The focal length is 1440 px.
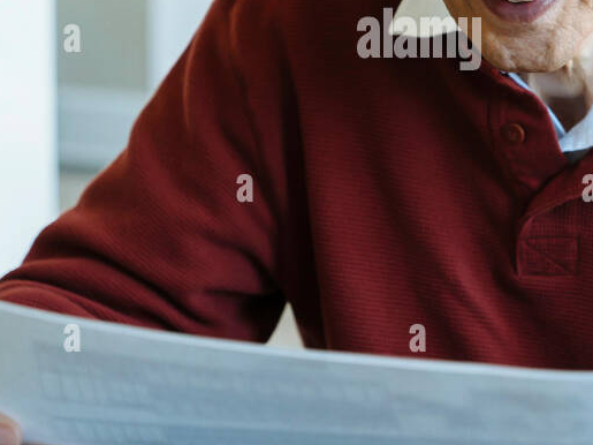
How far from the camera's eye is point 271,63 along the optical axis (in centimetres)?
118

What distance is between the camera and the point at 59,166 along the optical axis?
14.2 feet

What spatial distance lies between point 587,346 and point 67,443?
0.41 m

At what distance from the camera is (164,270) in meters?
1.14

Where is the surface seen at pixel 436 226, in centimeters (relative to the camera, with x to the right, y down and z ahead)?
(11, 0, 108)

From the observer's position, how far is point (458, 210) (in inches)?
42.6

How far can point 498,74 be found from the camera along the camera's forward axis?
41.8 inches

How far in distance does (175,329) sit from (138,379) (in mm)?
428

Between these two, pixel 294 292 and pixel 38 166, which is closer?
pixel 294 292

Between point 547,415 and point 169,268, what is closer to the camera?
point 547,415

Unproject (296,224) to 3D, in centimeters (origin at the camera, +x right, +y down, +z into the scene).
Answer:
(0, 0, 118)

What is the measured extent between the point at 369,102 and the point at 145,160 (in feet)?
0.62

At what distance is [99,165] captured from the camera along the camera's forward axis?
13.7ft

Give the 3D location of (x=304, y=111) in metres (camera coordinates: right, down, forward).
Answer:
(0.01, -0.09, 1.14)

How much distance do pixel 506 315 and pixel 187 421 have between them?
39cm

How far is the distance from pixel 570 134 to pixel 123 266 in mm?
362

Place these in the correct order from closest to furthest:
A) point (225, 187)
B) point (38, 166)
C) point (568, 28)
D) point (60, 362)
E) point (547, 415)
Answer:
point (547, 415)
point (60, 362)
point (568, 28)
point (225, 187)
point (38, 166)

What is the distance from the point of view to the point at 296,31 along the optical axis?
117 centimetres

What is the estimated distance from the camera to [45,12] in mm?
2366

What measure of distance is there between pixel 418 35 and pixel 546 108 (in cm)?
13

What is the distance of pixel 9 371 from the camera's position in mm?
798

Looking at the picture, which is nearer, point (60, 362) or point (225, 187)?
point (60, 362)

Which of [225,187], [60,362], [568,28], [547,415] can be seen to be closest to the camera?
[547,415]
